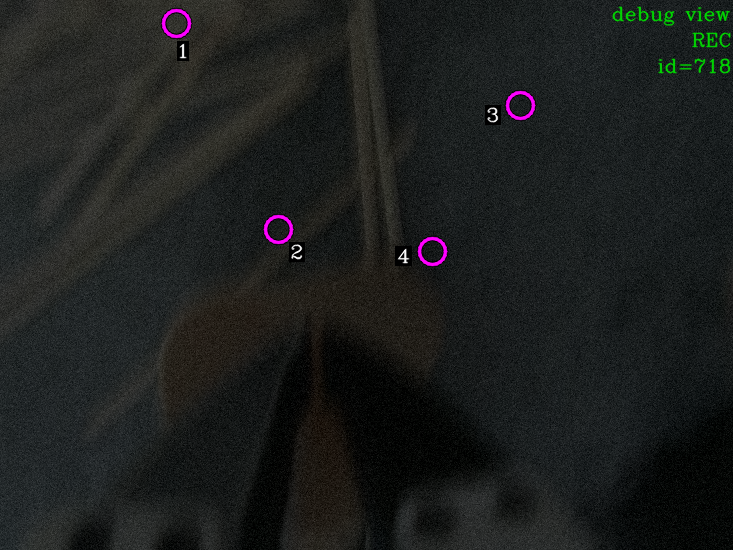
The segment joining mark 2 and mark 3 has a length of 10 cm.
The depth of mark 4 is 21 cm.
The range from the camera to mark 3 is 19 cm.
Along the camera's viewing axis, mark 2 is 21 cm out.
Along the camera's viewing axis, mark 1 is 19 cm out.
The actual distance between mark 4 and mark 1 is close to 13 cm.
